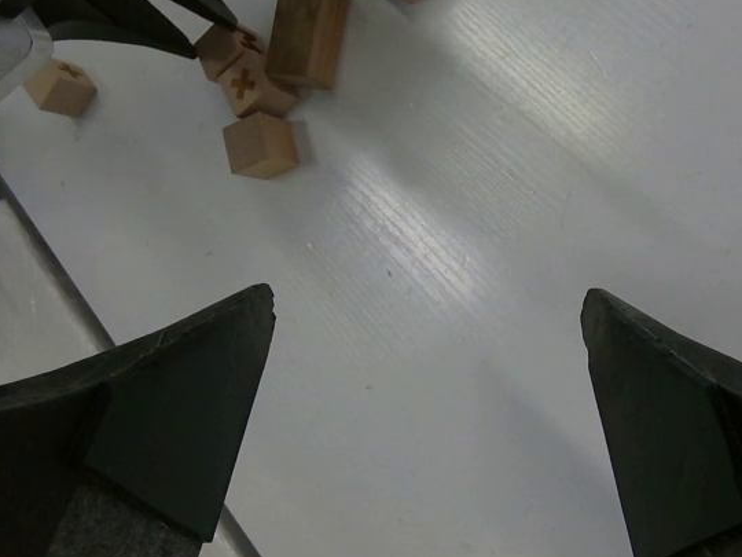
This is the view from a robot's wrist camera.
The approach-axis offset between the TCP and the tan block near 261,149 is 16 cm.
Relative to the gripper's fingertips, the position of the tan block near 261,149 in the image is higher.
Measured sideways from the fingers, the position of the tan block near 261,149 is 10 cm left.
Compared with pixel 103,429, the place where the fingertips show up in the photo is higher.
